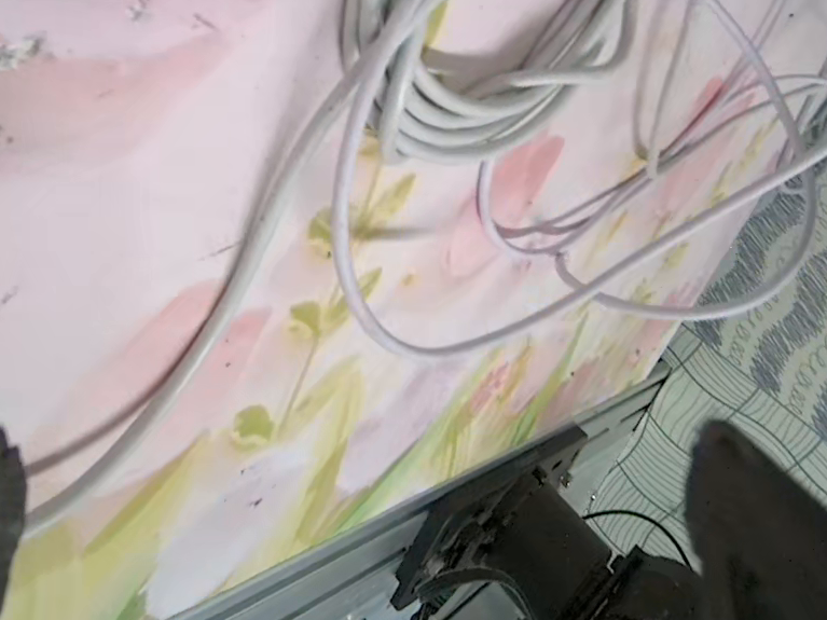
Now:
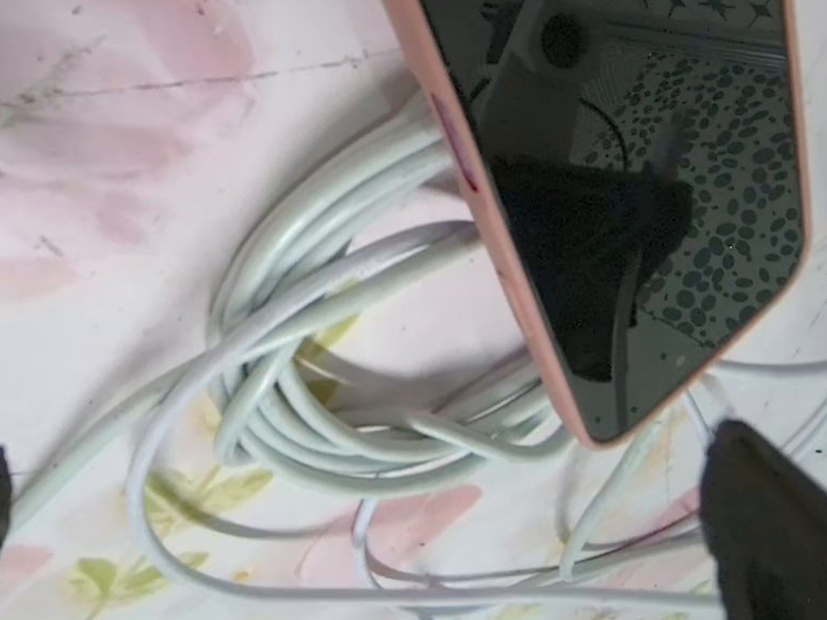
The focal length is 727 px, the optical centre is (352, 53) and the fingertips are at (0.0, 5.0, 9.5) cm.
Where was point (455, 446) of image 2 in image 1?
[551, 85]
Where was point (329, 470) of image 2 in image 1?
[464, 144]
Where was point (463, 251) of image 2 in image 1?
out of view
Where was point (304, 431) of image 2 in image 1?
[441, 114]
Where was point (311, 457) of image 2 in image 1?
[449, 138]
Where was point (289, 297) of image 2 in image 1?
out of view
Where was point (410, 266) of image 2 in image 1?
out of view
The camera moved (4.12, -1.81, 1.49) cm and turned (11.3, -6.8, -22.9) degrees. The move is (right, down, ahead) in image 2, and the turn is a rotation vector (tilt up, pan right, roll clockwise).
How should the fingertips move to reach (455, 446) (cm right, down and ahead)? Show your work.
Same point in image 1: (551, 85)
Lens distortion: small
Without the rotation = (551, 85) rotated by (-11.3, 6.8, 22.9) degrees = (595, 333)
Shift in x = 595 - 455 = 140 px
Pixels from centre = 595 - 352 = 243 px
Depth = (focal length * move right - pixels from centre * move ahead) / shift = (727 * 4.12 - 243 * 1.49) / 140 = (2995.24 - 362.07) / 140 = 2633.17 / 140 = 18.8 cm
Right of the camera: about 2.7 cm
Down from the camera: about 9.5 cm
Offset = (right, down, depth) - fingertips = (2.7, 9.5, 18.8) - (0.0, 5.0, 9.5) = (2.7, 4.5, 9.3) cm
Between the fingers? no
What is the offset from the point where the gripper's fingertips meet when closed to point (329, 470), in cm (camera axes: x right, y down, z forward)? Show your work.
Same point in image 1: (464, 144)
Lens distortion: small
Without the rotation = (464, 144) rotated by (-11.3, 6.8, 22.9) degrees = (483, 354)
Shift in x = 483 - 329 = 154 px
Pixels from centre = 483 - 352 = 131 px
Depth = (focal length * move right - pixels from centre * move ahead) / shift = (727 * 4.12 - 131 * 1.49) / 154 = (2995.24 - 195.19) / 154 = 2800.05 / 154 = 18.2 cm
Right of the camera: about -0.6 cm
Down from the camera: about 9.8 cm
Offset = (right, down, depth) - fingertips = (-0.6, 9.8, 18.2) - (0.0, 5.0, 9.5) = (-0.6, 4.8, 8.7) cm
Between the fingers? no
